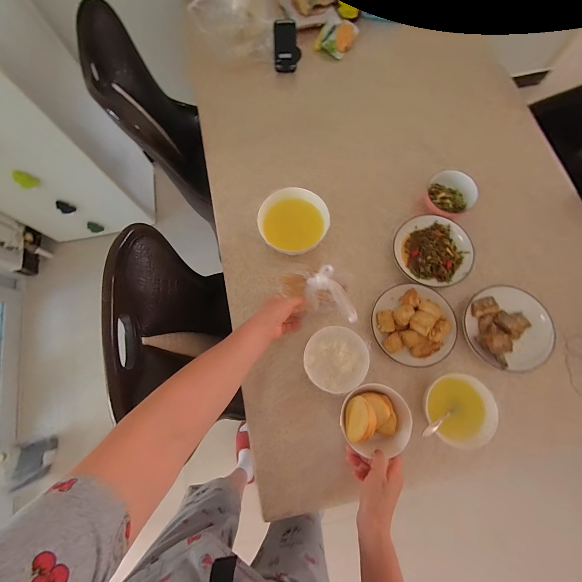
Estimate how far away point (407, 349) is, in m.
0.558
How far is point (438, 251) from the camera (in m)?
0.632
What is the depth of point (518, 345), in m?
0.570
